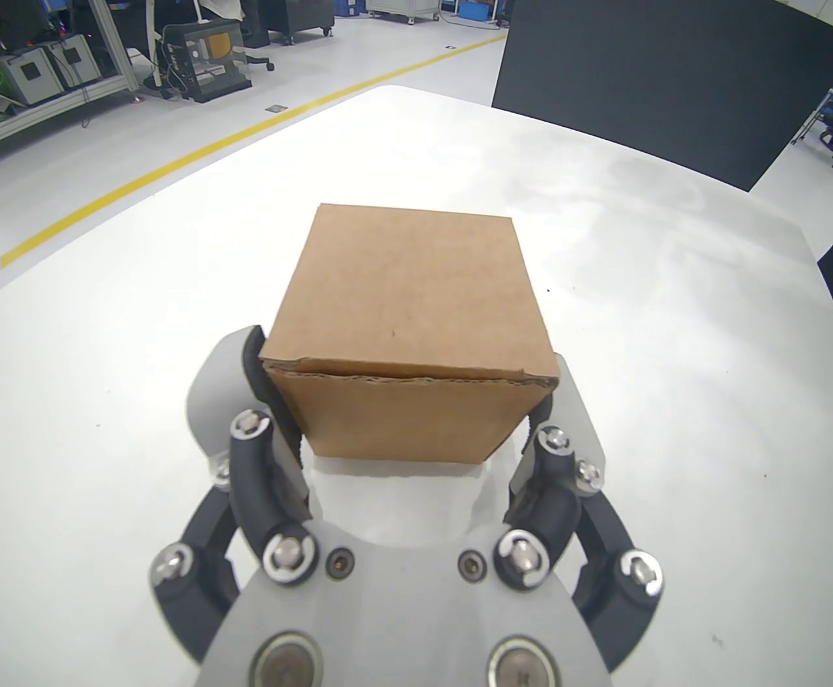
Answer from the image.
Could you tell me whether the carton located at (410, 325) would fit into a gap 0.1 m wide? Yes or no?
Yes.
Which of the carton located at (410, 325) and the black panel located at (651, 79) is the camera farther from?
The black panel is farther.
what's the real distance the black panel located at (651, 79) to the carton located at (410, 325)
Roughly 41.2 in.
